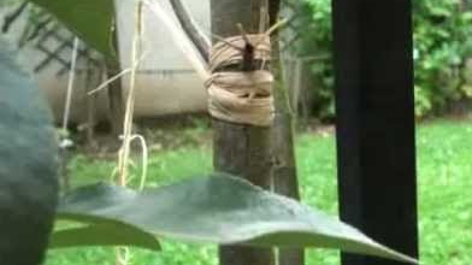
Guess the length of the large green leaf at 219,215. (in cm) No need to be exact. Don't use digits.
Ten centimetres

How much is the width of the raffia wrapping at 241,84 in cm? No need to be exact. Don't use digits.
Three centimetres

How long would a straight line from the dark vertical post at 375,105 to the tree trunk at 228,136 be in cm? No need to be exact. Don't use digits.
Eight centimetres

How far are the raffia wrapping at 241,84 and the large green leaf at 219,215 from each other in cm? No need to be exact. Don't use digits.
Twenty-nine centimetres

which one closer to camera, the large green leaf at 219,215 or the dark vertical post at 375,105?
The large green leaf

